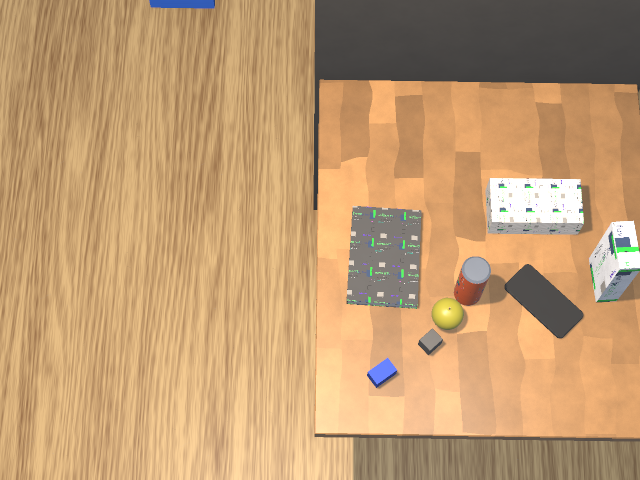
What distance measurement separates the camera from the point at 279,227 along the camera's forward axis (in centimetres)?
300.6

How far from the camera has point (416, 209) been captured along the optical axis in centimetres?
228.6

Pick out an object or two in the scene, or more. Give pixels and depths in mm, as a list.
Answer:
- can (472, 280): 2090 mm
- phone (543, 301): 2208 mm

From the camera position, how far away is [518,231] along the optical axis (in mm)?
2255

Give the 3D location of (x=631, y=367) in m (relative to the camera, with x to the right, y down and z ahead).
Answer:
(0.583, 0.239, 2.170)

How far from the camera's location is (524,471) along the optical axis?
2.777 m

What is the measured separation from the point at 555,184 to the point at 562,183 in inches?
0.55

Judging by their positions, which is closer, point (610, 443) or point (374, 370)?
point (374, 370)

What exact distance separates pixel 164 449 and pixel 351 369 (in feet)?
2.641

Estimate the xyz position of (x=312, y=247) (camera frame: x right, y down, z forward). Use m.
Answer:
(-0.019, 0.019, 2.987)

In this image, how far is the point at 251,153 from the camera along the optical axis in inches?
121.45

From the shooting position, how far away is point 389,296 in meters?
2.198

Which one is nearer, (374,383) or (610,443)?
(374,383)

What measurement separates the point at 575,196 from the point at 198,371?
1091 millimetres

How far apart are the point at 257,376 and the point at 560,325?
3.020 ft

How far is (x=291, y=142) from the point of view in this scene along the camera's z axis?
10.163 feet

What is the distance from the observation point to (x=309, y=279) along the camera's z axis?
2954mm

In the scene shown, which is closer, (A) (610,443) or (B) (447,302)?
(B) (447,302)
